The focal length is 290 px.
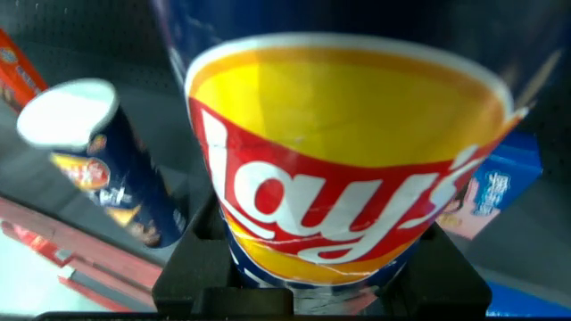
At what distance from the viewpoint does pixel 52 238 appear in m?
0.381

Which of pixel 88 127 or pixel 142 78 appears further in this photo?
pixel 142 78

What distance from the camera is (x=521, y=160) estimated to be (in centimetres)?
24.9

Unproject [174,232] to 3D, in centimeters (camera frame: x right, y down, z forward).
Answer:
(-13.0, 8.6, 34.5)

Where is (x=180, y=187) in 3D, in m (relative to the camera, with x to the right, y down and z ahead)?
(-0.149, 0.040, 0.419)

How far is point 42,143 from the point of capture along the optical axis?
0.207m

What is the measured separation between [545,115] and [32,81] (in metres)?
0.718

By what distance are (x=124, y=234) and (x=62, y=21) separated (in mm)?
480

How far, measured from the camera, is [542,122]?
33.1cm

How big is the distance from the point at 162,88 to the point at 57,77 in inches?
13.80

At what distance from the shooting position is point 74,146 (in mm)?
213

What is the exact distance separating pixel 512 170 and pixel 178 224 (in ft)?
1.140

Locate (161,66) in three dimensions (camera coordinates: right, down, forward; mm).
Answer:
(-224, -171, 527)

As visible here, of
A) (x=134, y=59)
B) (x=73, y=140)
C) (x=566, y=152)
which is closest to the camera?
(x=73, y=140)

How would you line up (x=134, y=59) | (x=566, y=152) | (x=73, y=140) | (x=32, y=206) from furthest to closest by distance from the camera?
(x=134, y=59) > (x=32, y=206) > (x=566, y=152) > (x=73, y=140)

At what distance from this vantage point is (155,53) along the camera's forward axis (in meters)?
0.509

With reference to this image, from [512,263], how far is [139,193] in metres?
0.410

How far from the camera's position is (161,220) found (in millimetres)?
317

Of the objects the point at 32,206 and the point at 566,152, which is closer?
the point at 566,152

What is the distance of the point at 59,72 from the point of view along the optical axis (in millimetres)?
698

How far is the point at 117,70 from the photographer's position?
1.975 ft

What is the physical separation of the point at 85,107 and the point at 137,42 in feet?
1.156

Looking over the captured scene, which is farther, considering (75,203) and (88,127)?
(75,203)
